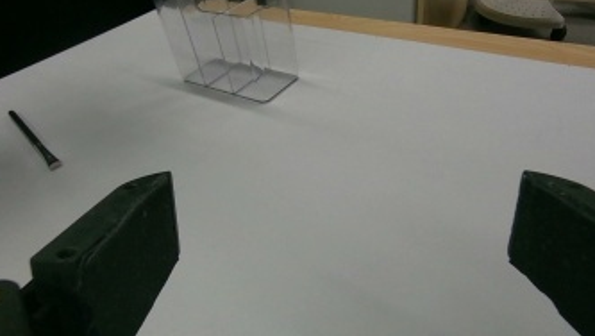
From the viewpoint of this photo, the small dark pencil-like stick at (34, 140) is 0.375 meters away.
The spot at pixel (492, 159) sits 0.276 meters from the camera.
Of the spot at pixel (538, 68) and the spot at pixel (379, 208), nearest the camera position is the spot at pixel (379, 208).
